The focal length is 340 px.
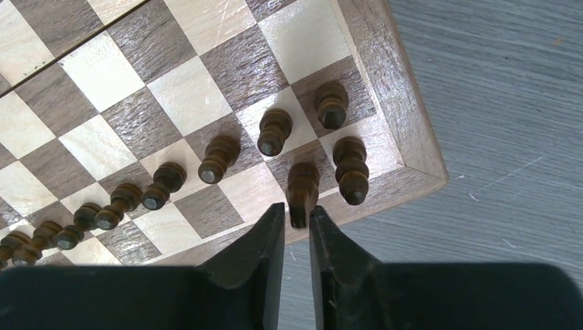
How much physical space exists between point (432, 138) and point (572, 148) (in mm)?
92

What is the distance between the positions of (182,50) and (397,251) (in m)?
0.181

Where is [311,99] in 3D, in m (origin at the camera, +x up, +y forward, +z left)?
(0.031, 0.157, -0.010)

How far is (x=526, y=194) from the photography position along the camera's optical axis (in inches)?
7.84

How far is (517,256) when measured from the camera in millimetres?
222

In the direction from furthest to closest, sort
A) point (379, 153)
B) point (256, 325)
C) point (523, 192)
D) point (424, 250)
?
point (424, 250)
point (523, 192)
point (379, 153)
point (256, 325)

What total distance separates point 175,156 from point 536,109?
7.62 inches

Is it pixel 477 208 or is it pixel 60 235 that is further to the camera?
pixel 477 208

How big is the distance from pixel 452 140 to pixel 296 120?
0.093 meters

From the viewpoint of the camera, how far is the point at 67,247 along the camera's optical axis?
17.8cm

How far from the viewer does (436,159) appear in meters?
0.166

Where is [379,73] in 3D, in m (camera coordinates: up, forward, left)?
(0.041, 0.149, -0.039)

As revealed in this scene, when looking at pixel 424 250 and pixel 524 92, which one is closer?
pixel 524 92

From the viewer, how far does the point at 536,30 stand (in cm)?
15.7

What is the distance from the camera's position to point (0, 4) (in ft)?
0.488

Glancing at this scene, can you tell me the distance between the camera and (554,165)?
0.188 metres

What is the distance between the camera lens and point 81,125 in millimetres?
173

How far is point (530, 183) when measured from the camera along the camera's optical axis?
19.5 centimetres

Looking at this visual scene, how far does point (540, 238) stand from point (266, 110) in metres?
0.198

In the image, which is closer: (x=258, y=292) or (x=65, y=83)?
(x=258, y=292)

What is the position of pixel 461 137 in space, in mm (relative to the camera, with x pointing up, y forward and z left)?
(15, 186, -96)

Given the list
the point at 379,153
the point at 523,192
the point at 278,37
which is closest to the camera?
the point at 278,37

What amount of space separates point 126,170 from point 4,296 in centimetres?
16.4
